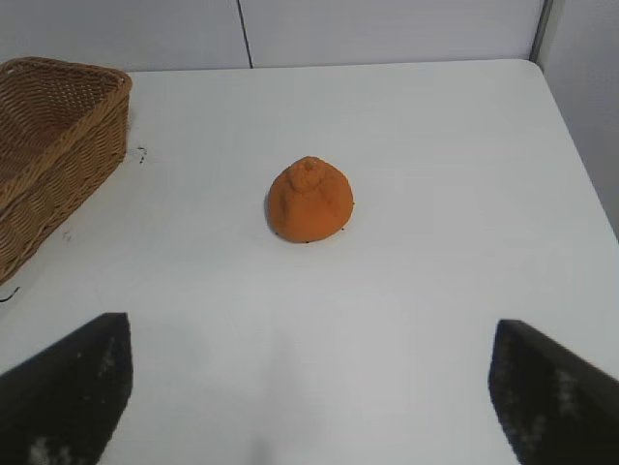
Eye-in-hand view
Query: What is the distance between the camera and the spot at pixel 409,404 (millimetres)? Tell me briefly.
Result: Roughly 356 millimetres from the viewpoint.
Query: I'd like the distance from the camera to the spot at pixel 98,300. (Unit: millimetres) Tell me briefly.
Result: 439 millimetres.
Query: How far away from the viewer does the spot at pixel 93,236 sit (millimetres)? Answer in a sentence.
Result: Its depth is about 494 millimetres.
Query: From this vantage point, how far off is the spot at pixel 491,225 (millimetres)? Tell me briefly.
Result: Around 470 millimetres.
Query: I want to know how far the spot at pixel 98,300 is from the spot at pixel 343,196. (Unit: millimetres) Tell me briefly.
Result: Just about 240 millimetres.
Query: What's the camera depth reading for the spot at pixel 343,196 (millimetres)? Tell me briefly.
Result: Roughly 470 millimetres.
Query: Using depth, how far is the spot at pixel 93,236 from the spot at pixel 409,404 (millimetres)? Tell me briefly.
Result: approx 338 millimetres
